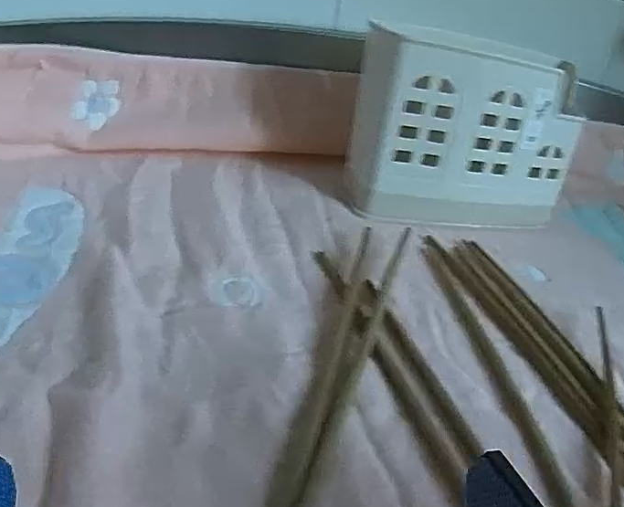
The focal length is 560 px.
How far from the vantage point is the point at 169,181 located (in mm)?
430

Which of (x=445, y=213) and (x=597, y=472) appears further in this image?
(x=445, y=213)

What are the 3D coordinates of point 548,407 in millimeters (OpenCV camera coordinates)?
(132, 81, 281)

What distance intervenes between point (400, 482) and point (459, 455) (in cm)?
3.6

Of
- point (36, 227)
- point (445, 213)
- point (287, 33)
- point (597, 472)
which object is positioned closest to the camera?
point (597, 472)

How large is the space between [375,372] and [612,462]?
0.138 m

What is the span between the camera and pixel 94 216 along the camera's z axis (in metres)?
0.371

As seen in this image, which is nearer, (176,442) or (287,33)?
(176,442)

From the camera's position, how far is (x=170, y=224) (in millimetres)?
375

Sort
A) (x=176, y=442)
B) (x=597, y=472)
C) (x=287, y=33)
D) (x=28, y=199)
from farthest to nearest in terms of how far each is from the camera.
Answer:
(x=287, y=33)
(x=28, y=199)
(x=597, y=472)
(x=176, y=442)

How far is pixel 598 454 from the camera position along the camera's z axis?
256mm

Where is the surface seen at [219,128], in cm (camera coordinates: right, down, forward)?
(-7.8, -10.9, 47.3)

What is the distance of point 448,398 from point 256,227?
0.184m

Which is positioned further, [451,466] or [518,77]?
[518,77]

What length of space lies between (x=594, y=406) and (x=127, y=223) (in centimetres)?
31.8

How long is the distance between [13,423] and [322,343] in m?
0.162

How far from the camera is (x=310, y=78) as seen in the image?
1.562ft

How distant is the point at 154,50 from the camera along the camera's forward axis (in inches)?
17.84

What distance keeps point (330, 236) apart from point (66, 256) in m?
0.179

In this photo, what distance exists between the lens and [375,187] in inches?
16.55

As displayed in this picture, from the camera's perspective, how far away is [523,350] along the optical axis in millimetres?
321

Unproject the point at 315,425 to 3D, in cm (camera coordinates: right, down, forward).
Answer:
(0.3, 7.6, 24.4)

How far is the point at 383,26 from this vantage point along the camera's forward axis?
1.218ft
